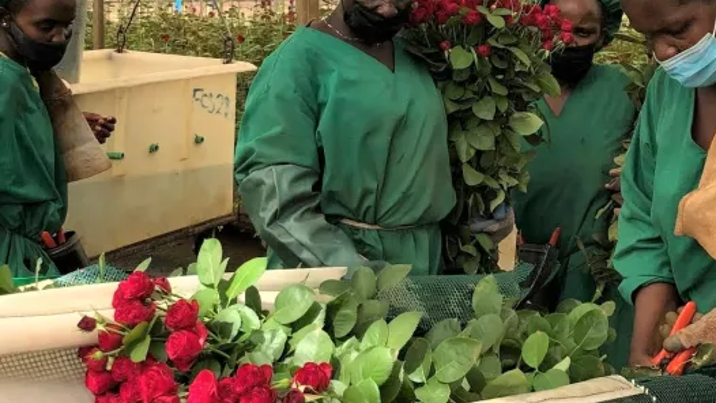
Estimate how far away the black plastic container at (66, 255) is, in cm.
320.1
